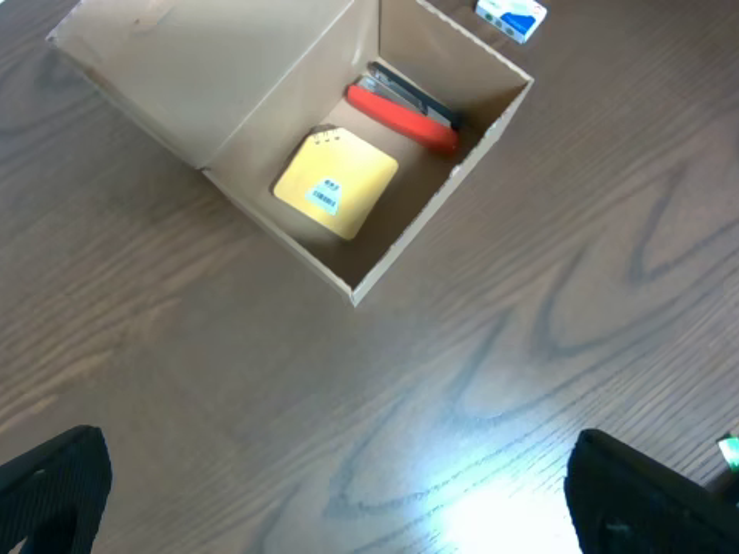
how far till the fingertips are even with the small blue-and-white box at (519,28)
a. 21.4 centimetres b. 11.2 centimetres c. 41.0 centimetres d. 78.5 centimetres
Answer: c
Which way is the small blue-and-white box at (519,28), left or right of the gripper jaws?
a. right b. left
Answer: a
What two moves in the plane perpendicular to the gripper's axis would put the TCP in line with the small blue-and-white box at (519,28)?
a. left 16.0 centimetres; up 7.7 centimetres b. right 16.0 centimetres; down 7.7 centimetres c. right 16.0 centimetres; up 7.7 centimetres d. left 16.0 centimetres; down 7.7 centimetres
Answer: c
